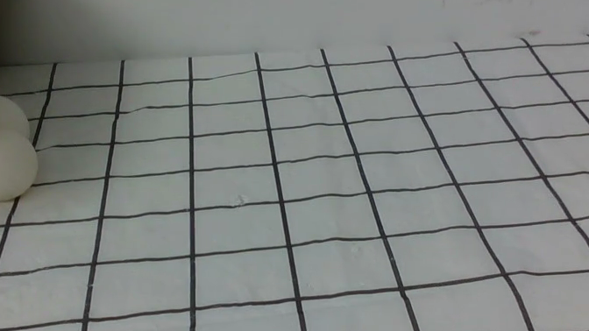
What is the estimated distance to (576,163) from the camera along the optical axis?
444mm

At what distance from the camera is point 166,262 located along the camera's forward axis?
1.246 feet

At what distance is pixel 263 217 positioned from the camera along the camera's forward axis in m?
0.409

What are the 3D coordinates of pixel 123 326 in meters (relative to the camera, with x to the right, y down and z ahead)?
(-0.075, 0.070, 0.342)

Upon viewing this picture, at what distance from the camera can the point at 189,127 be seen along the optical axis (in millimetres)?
495

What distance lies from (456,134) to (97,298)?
0.234 metres

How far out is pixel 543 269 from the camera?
36.7 centimetres

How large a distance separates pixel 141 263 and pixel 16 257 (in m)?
0.063

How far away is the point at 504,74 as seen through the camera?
54.0 cm

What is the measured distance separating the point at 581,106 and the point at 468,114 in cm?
7.0

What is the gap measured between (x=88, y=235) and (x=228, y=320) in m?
0.100

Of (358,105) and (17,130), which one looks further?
(358,105)

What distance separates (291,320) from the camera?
0.342 m

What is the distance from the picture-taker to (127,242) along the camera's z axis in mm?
395

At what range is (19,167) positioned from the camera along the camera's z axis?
1.388 feet

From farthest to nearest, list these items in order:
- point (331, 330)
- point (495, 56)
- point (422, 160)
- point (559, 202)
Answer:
point (495, 56) > point (422, 160) > point (559, 202) > point (331, 330)

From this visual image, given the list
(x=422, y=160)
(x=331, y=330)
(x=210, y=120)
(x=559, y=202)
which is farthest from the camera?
(x=210, y=120)

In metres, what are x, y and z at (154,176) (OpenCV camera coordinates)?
(-0.079, 0.006, 0.448)

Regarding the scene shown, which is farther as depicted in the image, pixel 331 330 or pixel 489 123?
pixel 489 123

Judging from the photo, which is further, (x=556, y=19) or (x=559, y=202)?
(x=556, y=19)

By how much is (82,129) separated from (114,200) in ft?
0.291

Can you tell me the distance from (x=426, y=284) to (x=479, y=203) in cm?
7.3

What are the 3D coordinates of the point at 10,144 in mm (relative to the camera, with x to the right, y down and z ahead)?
(-150, -11, 421)
